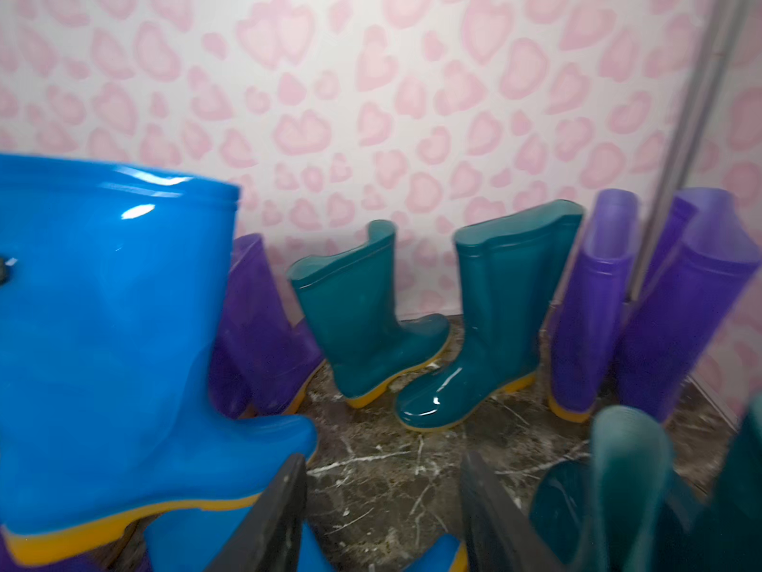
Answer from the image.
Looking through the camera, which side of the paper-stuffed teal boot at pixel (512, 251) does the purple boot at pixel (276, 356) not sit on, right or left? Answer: right
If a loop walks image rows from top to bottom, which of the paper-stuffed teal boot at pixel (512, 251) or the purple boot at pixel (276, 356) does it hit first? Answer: the paper-stuffed teal boot
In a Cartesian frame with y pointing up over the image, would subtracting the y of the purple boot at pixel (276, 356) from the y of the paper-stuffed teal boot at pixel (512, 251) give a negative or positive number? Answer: positive
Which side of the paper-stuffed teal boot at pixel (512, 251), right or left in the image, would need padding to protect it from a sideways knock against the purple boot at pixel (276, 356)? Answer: left
